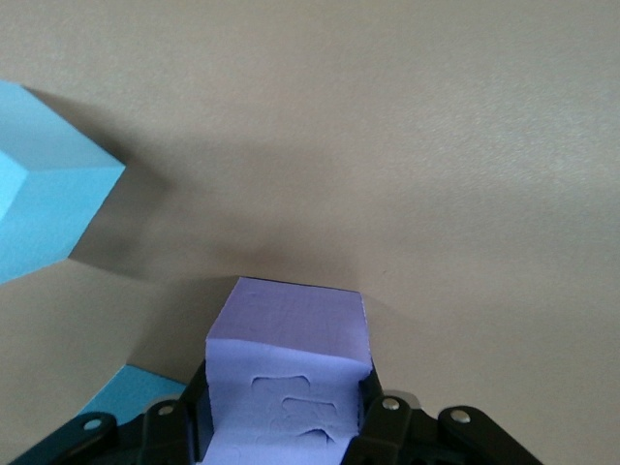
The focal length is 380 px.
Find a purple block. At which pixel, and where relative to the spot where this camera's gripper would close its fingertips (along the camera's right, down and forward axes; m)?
(292, 357), offset (0.004, -0.016, -0.031)

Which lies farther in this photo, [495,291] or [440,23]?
[495,291]

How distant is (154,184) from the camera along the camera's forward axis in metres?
0.18

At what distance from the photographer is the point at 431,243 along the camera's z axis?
178mm

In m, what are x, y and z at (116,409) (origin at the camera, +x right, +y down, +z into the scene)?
(-0.090, 0.080, 0.170)

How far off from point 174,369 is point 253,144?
125mm

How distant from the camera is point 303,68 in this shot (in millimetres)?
165

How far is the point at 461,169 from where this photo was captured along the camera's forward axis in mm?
171

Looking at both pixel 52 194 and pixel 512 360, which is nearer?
pixel 52 194

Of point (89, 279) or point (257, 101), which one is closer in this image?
point (257, 101)

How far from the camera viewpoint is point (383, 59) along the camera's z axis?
0.16 m

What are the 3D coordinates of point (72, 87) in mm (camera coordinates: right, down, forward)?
(-112, -68, 172)

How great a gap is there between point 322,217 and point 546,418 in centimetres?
15.9

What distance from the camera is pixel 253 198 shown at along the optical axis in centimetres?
17.7

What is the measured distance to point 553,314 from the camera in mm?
183

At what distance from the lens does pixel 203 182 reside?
17.8cm

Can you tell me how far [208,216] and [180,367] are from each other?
0.273 ft

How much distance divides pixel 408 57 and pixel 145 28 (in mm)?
117
